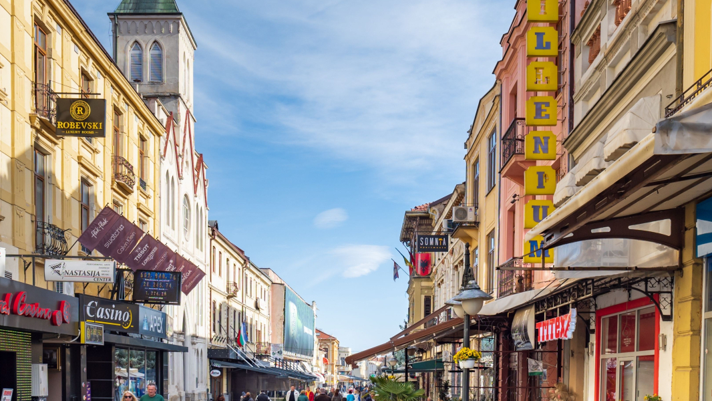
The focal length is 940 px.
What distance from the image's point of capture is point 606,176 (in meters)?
8.37

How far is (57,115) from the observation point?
77.7 feet

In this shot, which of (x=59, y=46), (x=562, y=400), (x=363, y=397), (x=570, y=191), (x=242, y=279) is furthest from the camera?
(x=242, y=279)

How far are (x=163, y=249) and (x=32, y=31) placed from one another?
25.0ft

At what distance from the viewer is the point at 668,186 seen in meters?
9.82

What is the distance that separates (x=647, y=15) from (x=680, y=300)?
470 cm

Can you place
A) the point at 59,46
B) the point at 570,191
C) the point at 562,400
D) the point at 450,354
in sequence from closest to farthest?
the point at 570,191, the point at 562,400, the point at 59,46, the point at 450,354

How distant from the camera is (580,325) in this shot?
18051mm

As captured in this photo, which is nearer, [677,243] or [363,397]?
[677,243]

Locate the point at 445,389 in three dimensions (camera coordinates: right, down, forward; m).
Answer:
(2.10, 4.43, 22.27)

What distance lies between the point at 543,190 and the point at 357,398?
45502mm

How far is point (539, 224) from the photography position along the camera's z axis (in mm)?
10876

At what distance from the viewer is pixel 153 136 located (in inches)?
1501

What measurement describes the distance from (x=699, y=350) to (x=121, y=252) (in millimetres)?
17735

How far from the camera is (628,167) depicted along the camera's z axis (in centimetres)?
784

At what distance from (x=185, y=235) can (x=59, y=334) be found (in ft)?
72.2

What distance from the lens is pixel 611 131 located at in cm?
1085

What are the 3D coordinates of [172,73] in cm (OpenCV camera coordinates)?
(-876, -606, 4451)

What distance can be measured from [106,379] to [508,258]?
12.7 metres

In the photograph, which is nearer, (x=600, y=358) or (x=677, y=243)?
(x=677, y=243)

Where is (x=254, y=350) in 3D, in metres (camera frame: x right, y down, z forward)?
(-7.36, 10.88, 68.90)

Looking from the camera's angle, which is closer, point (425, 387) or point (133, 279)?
point (133, 279)

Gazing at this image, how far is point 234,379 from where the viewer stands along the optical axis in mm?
63423
